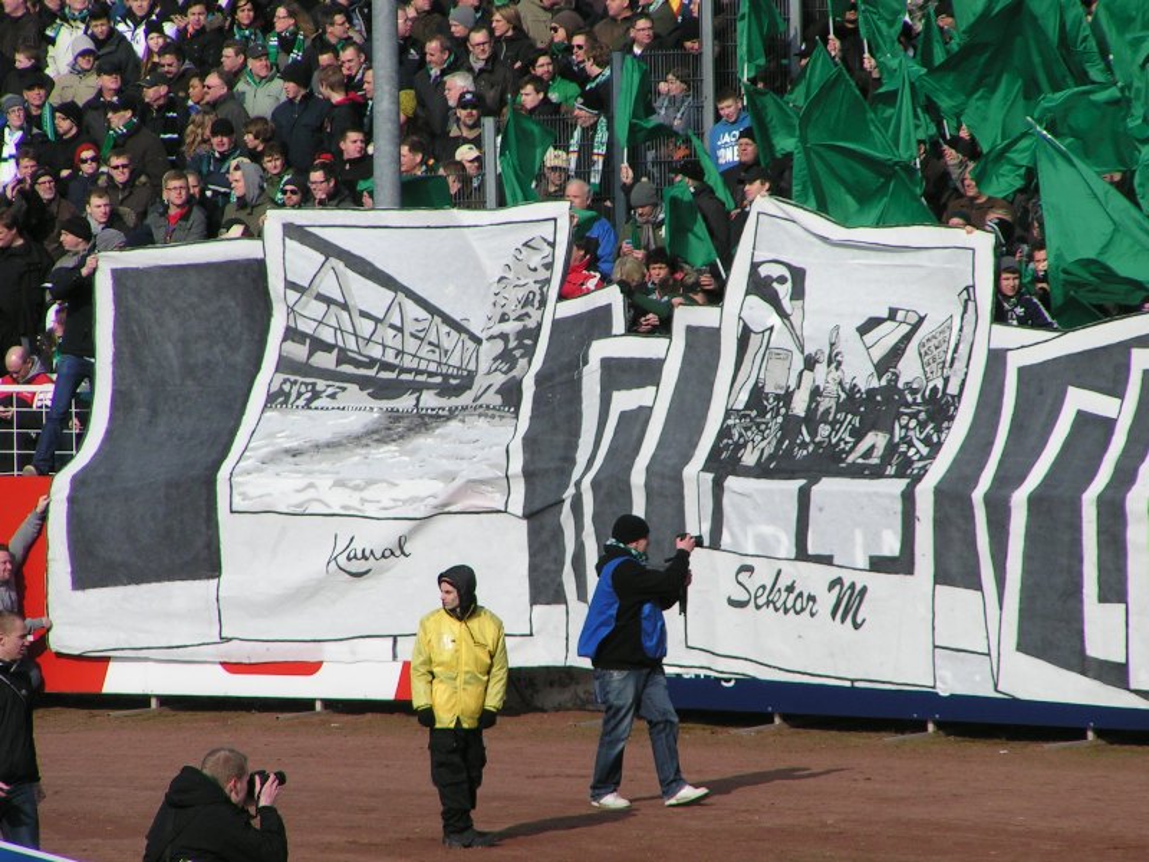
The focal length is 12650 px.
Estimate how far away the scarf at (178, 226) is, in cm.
9130.0
